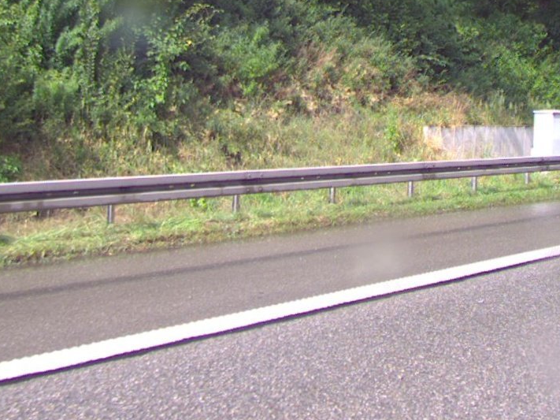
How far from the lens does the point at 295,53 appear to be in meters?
19.1

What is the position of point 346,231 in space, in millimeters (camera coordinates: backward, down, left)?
(-11176, 273, -925)

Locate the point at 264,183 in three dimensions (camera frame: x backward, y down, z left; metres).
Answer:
(-10.54, -0.35, 0.23)

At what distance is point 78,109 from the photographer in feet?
41.7

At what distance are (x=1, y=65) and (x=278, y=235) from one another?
4912mm

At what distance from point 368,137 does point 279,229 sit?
7.81 meters

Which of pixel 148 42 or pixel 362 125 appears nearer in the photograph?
pixel 148 42

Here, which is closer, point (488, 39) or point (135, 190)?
point (135, 190)

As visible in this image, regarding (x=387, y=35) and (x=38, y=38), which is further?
(x=387, y=35)

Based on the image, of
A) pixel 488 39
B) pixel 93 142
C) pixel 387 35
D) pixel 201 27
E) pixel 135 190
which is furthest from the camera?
pixel 488 39

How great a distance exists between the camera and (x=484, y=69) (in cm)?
2303

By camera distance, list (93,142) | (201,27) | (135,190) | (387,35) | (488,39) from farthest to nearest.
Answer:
1. (488,39)
2. (387,35)
3. (201,27)
4. (93,142)
5. (135,190)

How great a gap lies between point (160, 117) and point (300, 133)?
375 cm

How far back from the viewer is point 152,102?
13.4 metres

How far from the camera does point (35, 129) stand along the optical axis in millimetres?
12450

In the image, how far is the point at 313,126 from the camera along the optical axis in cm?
1680

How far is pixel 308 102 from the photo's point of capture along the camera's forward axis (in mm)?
17534

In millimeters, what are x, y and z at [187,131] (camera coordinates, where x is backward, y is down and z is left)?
(-14124, -1367, 1704)

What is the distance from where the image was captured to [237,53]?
1606 centimetres

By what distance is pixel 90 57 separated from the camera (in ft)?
43.9

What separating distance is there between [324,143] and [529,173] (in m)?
4.20

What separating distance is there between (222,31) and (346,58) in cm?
480

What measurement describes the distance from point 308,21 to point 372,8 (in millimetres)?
2691
